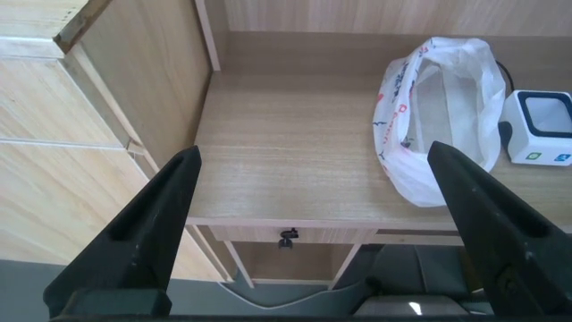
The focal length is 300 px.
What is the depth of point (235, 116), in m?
0.53
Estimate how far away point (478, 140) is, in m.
0.44
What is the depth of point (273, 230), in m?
0.48
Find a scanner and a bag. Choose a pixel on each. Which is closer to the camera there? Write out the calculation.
Scanner: at (541, 125), depth: about 44.3 cm
Bag: at (443, 102), depth: about 53.8 cm
Comparison: 44.3 < 53.8
Closer: scanner
